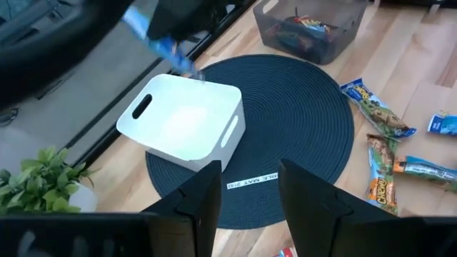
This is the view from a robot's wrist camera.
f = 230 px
Aligning the TCP with the white tray at [186, 125] requires a shift to the left.
The arm brings its fingertips to the blue bar at [164, 48] by translating the gripper 7.6 cm to the left, 5.4 cm up and 14.7 cm forward.
For the fingertips to be even with the white tray at [186, 125], the arm must advance 33.1 cm.
